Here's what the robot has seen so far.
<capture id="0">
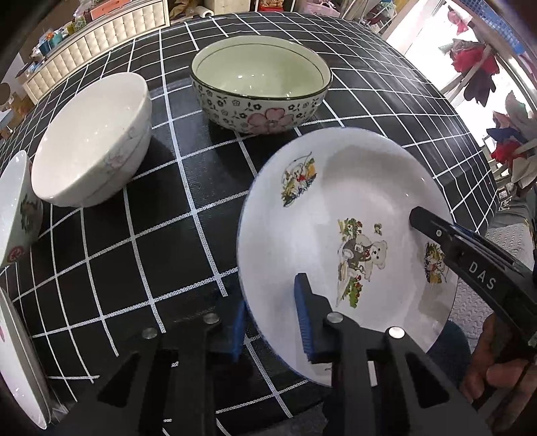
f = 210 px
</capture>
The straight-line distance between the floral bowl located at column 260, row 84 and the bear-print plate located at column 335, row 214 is 14 cm.
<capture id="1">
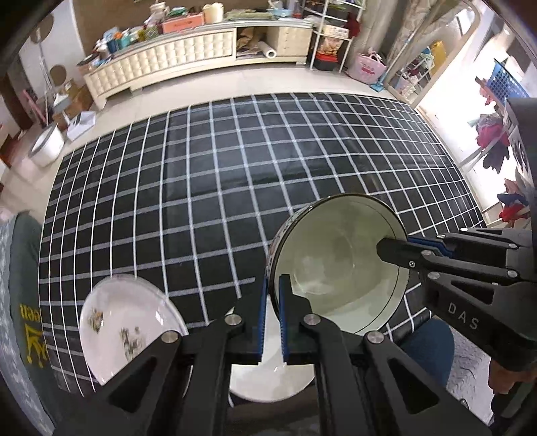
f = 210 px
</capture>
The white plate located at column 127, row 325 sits 21 cm from the camera.
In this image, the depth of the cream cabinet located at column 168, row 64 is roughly 98 cm.
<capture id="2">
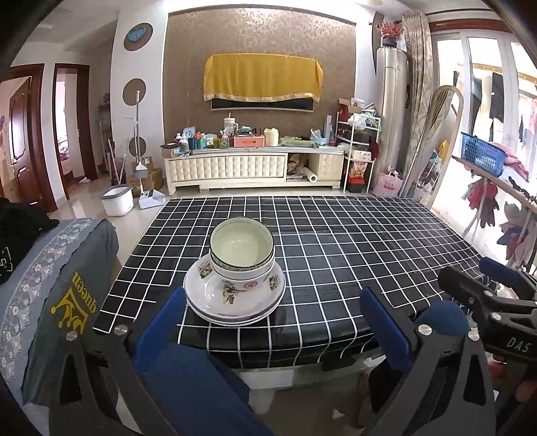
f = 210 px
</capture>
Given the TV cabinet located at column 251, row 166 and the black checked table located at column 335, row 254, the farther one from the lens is the TV cabinet.
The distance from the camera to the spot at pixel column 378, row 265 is 46 cm.
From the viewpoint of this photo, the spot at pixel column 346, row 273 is 44 cm away.
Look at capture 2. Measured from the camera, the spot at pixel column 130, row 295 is 34 cm away.
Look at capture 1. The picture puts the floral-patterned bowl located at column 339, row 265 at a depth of 16 cm.
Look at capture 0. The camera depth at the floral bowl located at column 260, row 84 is 16 cm.
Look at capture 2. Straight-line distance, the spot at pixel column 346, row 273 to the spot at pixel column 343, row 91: 221 cm.
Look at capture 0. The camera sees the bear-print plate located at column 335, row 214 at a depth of 14 cm.
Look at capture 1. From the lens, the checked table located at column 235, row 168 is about 34 cm away.
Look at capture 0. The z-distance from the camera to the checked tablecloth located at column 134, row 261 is 12 cm.
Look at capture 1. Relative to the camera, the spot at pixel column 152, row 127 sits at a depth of 37 cm.
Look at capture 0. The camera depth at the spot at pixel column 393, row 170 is 14 cm.
